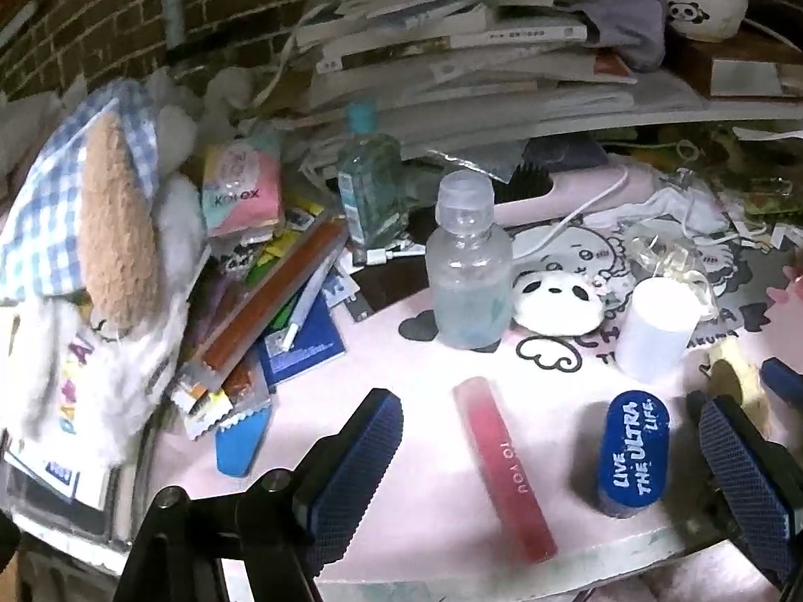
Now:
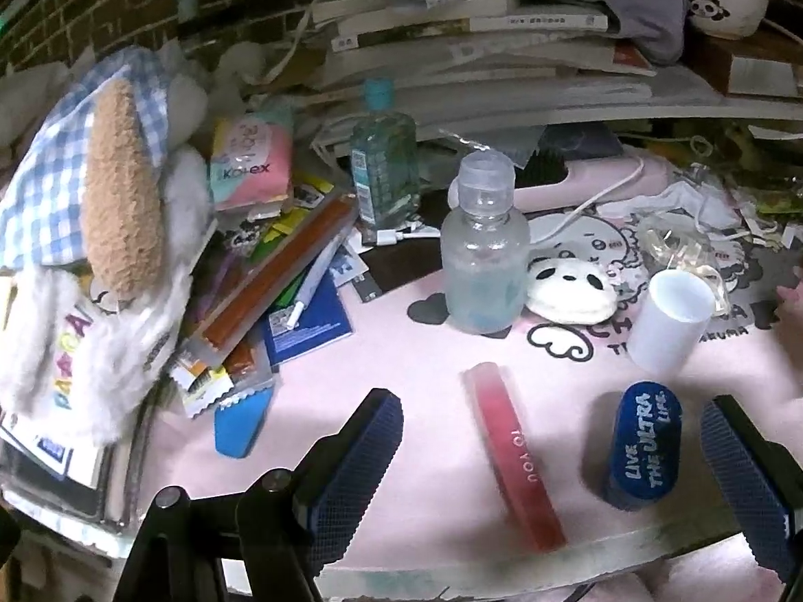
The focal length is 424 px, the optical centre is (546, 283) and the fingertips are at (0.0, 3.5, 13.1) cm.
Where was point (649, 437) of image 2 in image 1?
[637, 445]
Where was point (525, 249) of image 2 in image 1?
[508, 265]
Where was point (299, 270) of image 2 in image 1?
[292, 292]
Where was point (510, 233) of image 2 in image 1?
[492, 250]
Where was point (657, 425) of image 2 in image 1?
[644, 433]
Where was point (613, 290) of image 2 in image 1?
[599, 300]
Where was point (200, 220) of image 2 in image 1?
[193, 247]
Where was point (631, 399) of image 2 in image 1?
[618, 408]
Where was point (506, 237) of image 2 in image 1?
[489, 254]
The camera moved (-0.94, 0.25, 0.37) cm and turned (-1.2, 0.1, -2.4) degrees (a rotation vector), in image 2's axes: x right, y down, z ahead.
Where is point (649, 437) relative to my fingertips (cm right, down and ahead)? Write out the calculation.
Match in image 1: (637, 445)
Lens distortion: too large to triangulate
Estimated depth ≈ 18.7 cm
Right of the camera ≈ 4.9 cm
Down from the camera ≈ 7.3 cm
From the fingertips = (right, down, depth) - fingertips = (4.9, 7.3, 18.7) - (0.0, 3.5, 13.1) = (4.9, 3.8, 5.6) cm
Would the fingertips close on that exact spot? no
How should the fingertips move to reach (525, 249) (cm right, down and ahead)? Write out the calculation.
Match in image 1: (508, 265)
Lens distortion: small
Corrected for the turn = (508, 265) rotated by (1.2, -0.1, 2.4) degrees = (508, 254)
Shift in x = 508 - 525 = -17 px
Pixels from centre = 508 - 546 = -38 px
Depth = (focal length × move right - pixels from centre × move ahead) / shift = (424 × (-0.94) - (-38) × 0.37) / (-17) = (-398.56 - (-14.06)) / (-17) = -384.5 / (-17) = 22.6 cm
Right of the camera = (x - centre x) × depth / focal length = (525 - 546) × 22.6 / 424 = -1.1 cm
Down from the camera = (y - centre y) × depth / focal length = (249 - 283) × 22.6 / 424 = -1.8 cm
From the fingertips = (right, down, depth) - fingertips = (-1.1, -1.8, 22.6) - (0.0, 3.5, 13.1) = (-1.1, -5.3, 9.5) cm
Would the fingertips close on that exact spot? no
